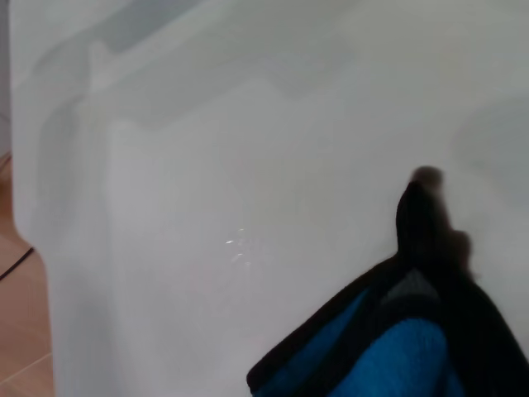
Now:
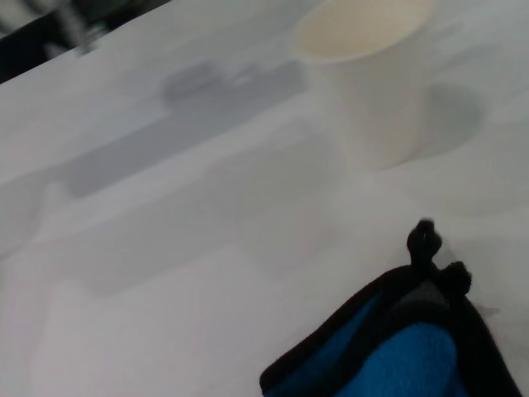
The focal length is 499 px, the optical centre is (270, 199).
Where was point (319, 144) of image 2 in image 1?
out of view
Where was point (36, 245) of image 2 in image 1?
[117, 80]
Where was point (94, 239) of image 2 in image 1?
[169, 70]
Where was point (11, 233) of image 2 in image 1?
[92, 72]
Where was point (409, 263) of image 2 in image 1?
moved
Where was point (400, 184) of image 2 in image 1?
out of view
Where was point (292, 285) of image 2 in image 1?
[359, 93]
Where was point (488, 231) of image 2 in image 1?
out of view
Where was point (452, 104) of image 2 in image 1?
out of view
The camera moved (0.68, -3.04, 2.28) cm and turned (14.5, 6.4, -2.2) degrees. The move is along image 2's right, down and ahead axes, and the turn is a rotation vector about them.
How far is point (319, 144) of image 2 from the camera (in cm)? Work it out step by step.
Match in image 1: out of view, so can't triangulate
Estimated depth ≈ 33.2 cm
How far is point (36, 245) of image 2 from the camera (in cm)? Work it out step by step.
Match in image 1: (117, 80)
Lens distortion: small
With the camera's turn undone = (117, 80) rotated by (-14.5, -6.4, 2.2) degrees = (61, 200)
Disparity in y = 200 - 245 = -45 px
Pixels from centre = 200 - 199 = 1 px
Depth = (focal length × move down - pixels from centre × move ahead) / disparity = (499 × (-3.04) - 1 × 2.28) / (-45) = (-1516.96 - 2.28) / (-45) = -1519.24 / (-45) = 33.8 cm
